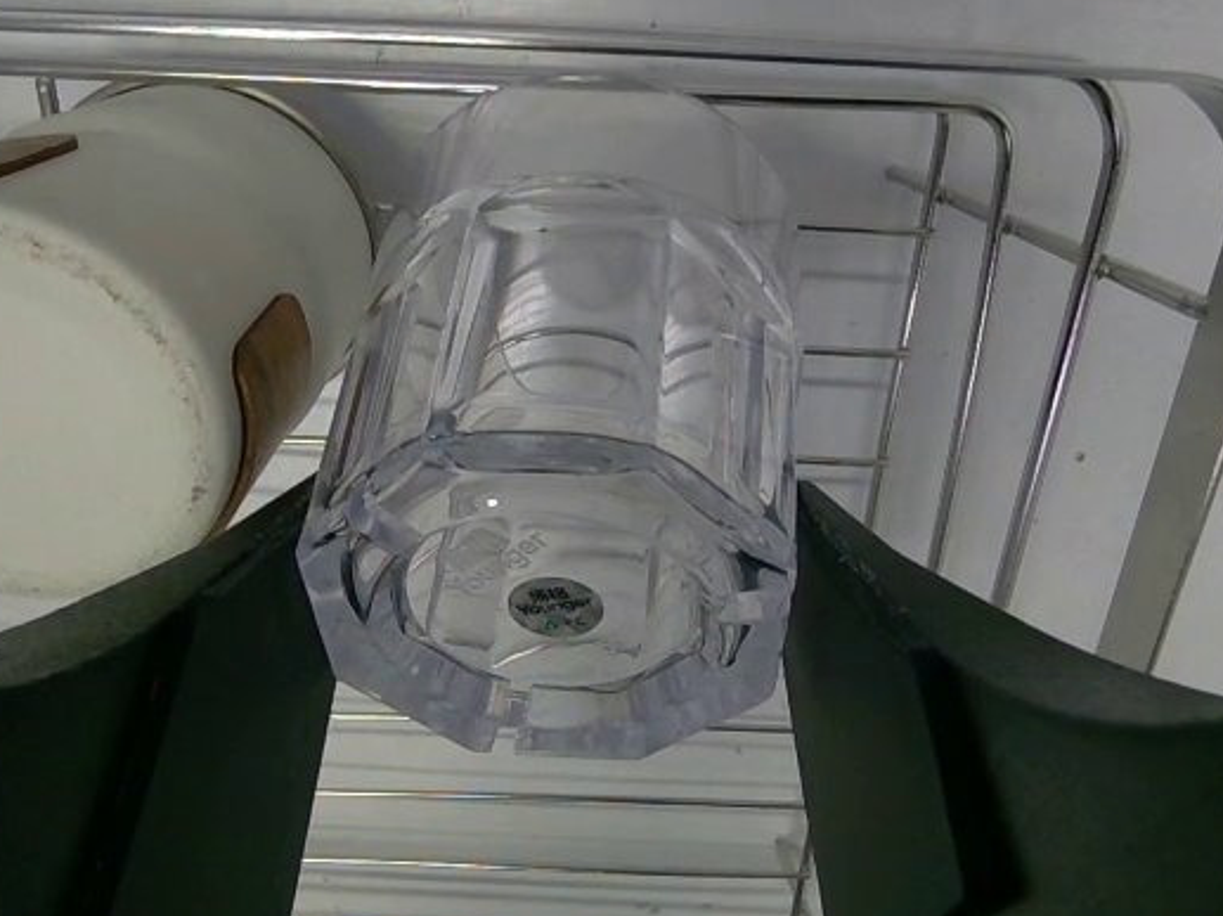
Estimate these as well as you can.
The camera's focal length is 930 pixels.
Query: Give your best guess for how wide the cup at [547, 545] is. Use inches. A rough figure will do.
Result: 2 inches
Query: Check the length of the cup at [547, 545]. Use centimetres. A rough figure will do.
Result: 11 centimetres
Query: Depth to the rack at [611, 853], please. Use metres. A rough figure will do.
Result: 0.33 metres
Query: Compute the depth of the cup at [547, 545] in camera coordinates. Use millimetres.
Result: 112 millimetres
